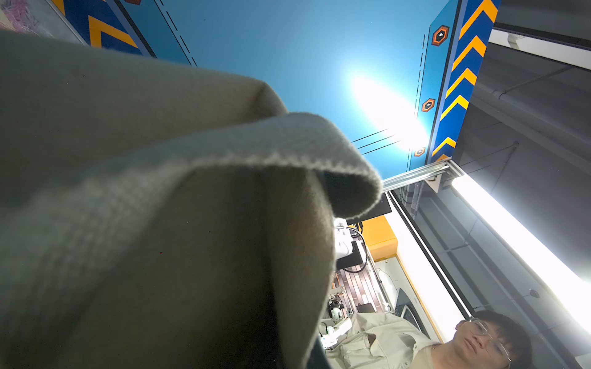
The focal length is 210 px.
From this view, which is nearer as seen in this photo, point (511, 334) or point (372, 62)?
point (372, 62)

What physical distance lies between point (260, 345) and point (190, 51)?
23.79 inches

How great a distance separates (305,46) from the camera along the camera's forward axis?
52.5 cm

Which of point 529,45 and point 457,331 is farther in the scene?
point 529,45

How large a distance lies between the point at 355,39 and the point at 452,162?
0.648 m

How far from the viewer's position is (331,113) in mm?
655

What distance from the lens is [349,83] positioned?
59.8 cm

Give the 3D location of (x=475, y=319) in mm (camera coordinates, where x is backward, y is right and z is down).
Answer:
(-754, 682, 475)

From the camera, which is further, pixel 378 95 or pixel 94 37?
pixel 378 95

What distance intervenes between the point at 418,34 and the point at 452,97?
0.255 m

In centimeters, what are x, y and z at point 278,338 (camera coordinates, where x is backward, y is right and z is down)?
(-6.8, -0.4, 4.8)

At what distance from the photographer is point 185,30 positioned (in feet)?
1.560

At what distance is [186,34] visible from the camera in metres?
0.480

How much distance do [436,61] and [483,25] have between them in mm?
117

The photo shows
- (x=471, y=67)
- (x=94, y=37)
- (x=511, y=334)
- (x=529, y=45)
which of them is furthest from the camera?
(x=529, y=45)

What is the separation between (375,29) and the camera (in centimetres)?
51.6

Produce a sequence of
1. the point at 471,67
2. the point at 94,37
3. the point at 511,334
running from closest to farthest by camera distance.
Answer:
the point at 94,37 → the point at 471,67 → the point at 511,334

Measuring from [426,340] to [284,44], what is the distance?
3.600 feet

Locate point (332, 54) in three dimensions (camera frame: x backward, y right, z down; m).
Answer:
(-0.543, 0.113, -0.312)

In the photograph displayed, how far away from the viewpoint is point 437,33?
53.6cm

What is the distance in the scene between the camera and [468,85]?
2.106 feet

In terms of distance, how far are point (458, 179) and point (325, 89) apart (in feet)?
2.057

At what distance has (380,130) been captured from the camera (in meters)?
0.717
